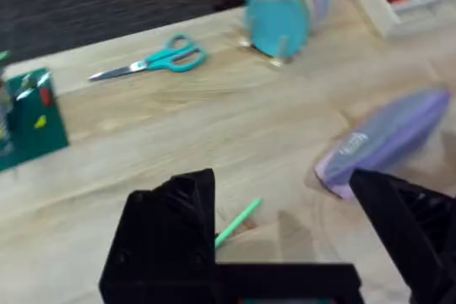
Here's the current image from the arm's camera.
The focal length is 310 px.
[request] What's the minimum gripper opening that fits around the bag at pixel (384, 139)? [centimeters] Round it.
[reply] 8
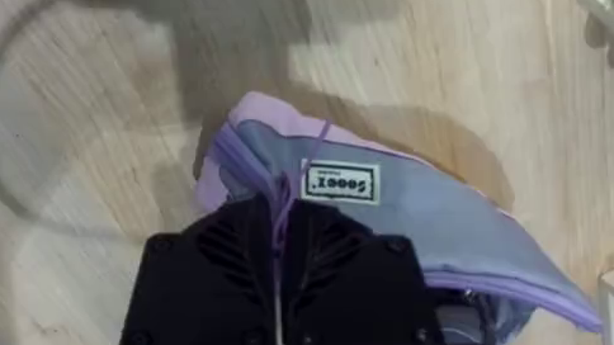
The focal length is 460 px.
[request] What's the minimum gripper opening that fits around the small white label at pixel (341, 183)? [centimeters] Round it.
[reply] 2
